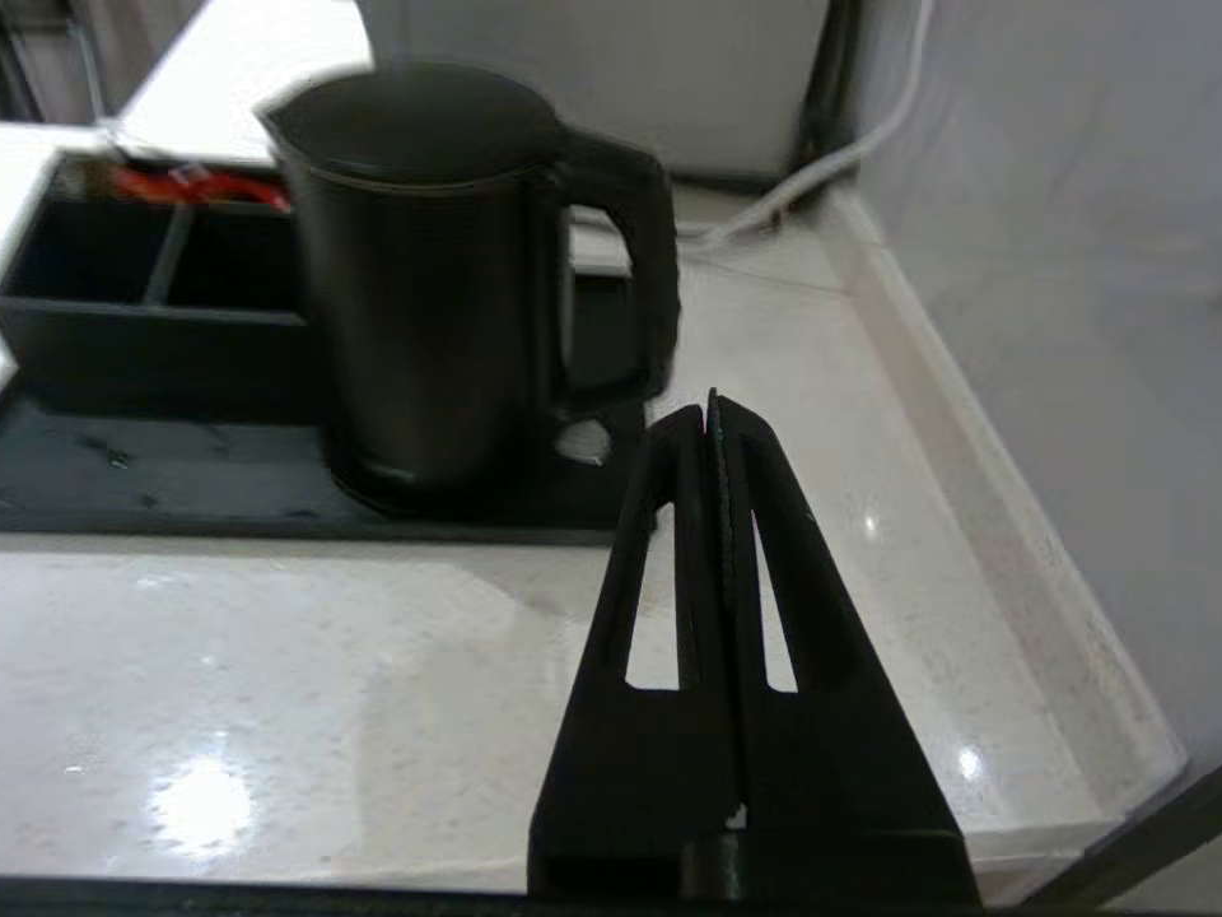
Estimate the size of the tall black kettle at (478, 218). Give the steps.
True span ≈ 17.6 cm
Opposite edges: (448, 65), (525, 454)
Apparent span = √((525 − 448)² + (454 − 65)²) = 397 px
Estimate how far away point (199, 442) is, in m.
0.428
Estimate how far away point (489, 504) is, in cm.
41.5
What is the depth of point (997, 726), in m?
0.386
